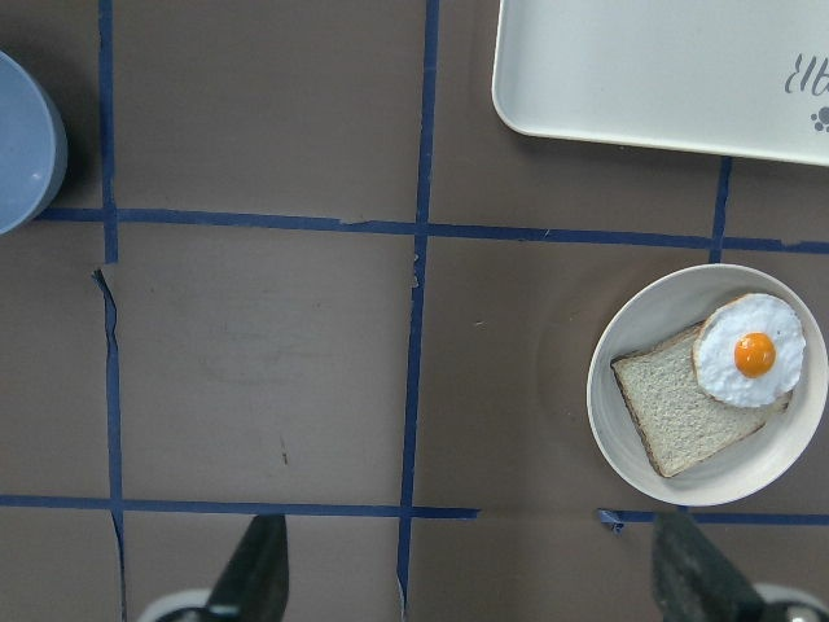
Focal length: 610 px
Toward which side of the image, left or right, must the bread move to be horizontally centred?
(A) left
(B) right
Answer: A
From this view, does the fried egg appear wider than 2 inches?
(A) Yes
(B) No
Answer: A
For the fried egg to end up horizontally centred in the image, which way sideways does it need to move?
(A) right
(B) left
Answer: B
